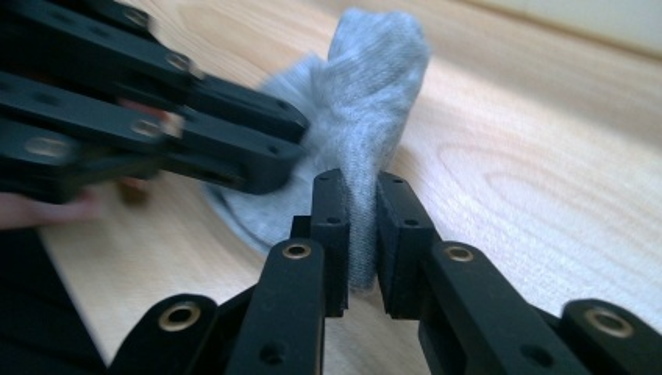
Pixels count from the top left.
Input: So how far away from us is the spot at (250,19) in this picture?
Output: 20.6cm.
Input: Tell me how far into the scene the spot at (236,194) sits, measured from the camera.
Output: 11.7cm.
Input: Let me know the depth of the spot at (350,189).
Output: 8.8cm.
Input: What's the depth to the spot at (556,264)?
Output: 10.5cm.
Input: How far is it from the spot at (598,203) over to the spot at (369,138)?
Output: 8.4cm.
